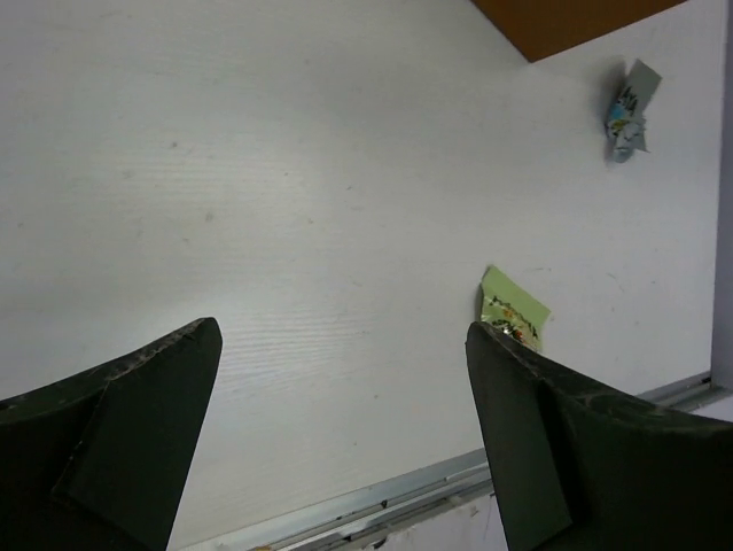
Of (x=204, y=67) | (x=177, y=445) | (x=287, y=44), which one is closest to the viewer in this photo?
(x=177, y=445)

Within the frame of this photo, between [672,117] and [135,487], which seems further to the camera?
[672,117]

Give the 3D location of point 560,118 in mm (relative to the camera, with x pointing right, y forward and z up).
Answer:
(182, 425, 147)

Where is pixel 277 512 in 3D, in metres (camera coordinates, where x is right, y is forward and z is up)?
(-0.061, 0.304, -0.162)

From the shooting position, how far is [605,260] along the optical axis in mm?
475

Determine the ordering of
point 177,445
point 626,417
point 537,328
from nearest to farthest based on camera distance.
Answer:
point 626,417
point 177,445
point 537,328

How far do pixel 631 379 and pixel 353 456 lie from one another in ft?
1.190

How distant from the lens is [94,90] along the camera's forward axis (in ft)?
0.771

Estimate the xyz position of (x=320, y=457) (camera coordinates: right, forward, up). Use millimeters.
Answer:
(-33, 318, -129)

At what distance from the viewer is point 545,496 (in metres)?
0.086

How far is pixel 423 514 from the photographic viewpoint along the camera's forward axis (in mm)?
370

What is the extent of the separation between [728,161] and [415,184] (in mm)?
518

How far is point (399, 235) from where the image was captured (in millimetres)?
341

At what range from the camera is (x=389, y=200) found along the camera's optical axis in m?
0.334

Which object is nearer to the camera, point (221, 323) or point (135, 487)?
point (135, 487)

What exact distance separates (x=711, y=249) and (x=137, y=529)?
0.712m

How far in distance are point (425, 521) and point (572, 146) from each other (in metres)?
0.367

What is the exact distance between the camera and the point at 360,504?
0.343 metres

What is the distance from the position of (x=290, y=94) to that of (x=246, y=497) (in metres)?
0.265

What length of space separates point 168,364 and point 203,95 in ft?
0.673

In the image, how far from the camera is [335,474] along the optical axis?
1.067 ft

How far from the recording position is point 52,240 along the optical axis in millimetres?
229

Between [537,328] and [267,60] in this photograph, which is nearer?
[267,60]
